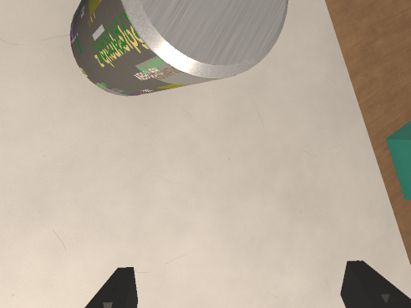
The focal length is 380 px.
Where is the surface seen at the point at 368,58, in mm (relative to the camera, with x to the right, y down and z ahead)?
(648, -383, 1519)

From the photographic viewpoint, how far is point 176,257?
10.35 inches

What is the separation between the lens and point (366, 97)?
1.53 m

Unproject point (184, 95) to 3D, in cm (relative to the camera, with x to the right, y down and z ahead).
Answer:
(-1.4, -4.0, 25.5)

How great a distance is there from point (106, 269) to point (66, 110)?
0.10m

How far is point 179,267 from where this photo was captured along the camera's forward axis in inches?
10.41

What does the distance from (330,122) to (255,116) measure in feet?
0.24

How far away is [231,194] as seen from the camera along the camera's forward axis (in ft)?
0.91

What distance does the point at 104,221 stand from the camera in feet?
0.78

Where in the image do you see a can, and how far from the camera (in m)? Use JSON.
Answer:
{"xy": [178, 18], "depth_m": 0.121}

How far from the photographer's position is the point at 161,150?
0.25m

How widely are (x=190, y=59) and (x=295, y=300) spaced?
258mm

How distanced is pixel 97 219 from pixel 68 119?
0.213 feet

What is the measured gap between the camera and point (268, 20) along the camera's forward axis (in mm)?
136

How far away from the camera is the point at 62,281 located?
22.9cm
